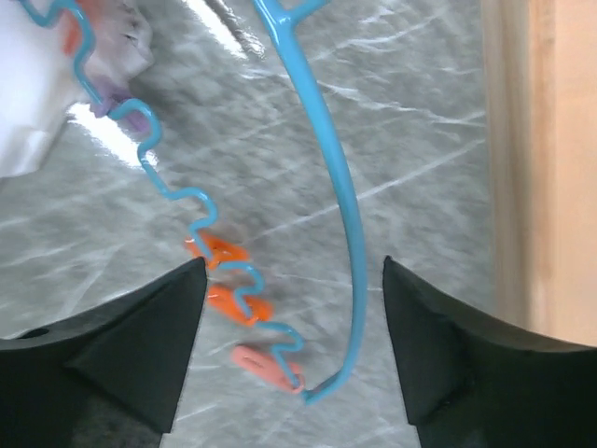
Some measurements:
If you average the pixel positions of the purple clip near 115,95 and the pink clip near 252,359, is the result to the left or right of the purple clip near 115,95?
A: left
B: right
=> B
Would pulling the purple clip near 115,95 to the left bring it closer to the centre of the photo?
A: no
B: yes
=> A
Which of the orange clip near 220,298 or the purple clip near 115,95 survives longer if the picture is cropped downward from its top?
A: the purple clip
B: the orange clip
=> B
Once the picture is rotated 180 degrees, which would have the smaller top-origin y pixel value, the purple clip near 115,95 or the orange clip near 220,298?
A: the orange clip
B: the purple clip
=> A
